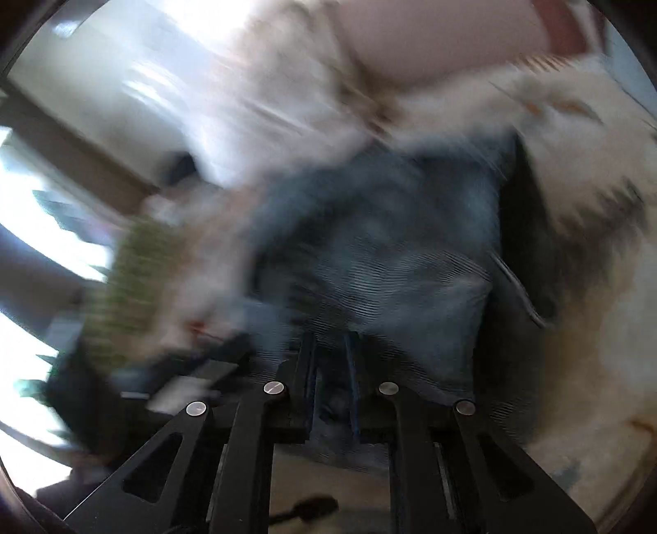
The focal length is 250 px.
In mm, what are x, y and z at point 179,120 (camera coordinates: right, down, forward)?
(-586, -614, 742)

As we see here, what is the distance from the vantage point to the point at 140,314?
1.541 ft

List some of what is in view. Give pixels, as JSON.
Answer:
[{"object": "pants", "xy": [390, 255]}]

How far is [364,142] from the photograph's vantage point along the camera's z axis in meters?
0.27

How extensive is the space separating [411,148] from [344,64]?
0.20 metres

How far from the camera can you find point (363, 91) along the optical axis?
0.30 metres

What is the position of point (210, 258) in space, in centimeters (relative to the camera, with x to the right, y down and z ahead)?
(-18.7, -2.5, 37.5)

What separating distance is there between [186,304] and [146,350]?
16.8 cm

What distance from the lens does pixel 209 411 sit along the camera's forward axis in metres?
0.07

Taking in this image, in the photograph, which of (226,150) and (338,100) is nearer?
(338,100)

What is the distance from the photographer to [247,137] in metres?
0.36

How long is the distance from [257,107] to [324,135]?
0.12m

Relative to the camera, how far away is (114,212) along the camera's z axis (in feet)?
2.92

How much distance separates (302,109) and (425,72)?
0.643 feet

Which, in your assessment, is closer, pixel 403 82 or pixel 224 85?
pixel 403 82

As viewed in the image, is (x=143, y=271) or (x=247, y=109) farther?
(x=143, y=271)

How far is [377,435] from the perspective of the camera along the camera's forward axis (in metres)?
0.06

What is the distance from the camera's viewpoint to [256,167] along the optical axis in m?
0.40
